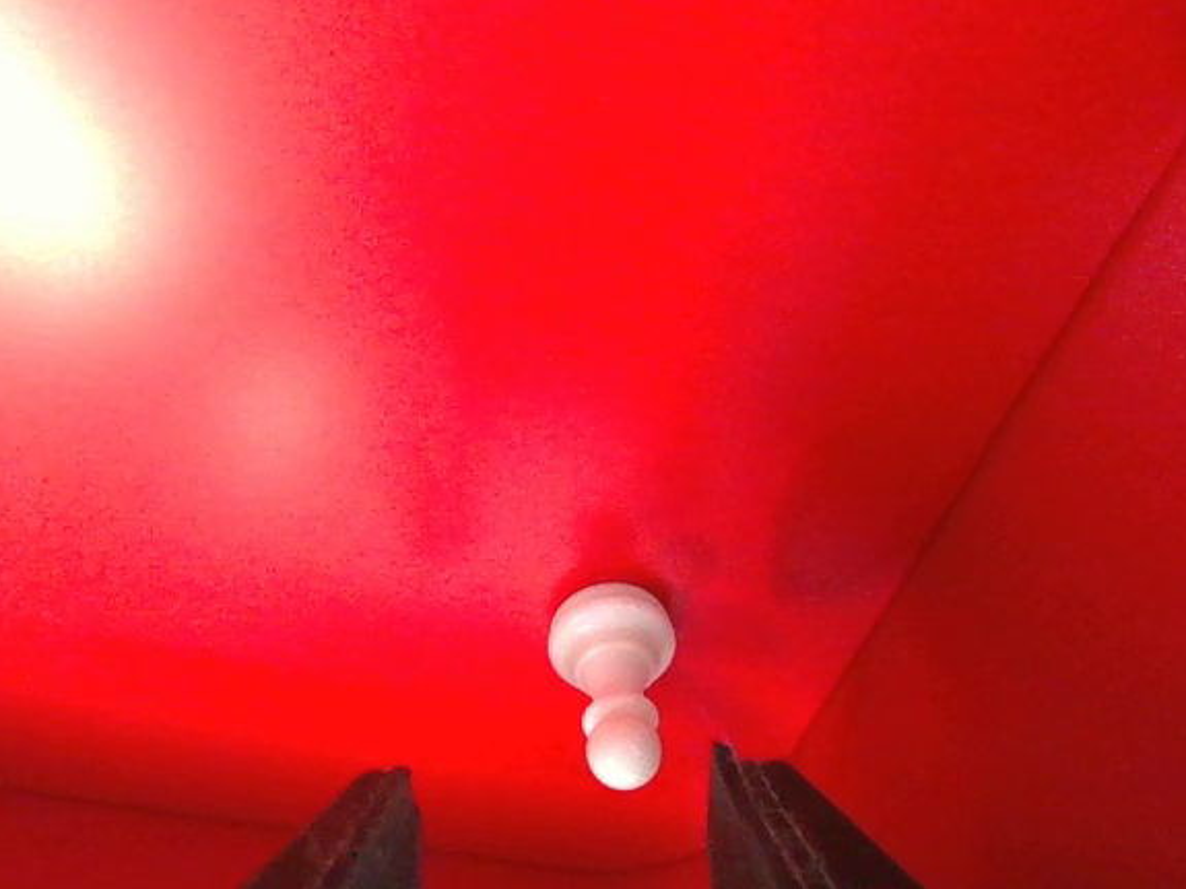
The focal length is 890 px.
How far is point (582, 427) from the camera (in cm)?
9.8
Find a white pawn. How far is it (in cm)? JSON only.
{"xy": [613, 636], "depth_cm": 10.7}
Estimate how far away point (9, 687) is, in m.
0.117
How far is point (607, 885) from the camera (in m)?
0.143
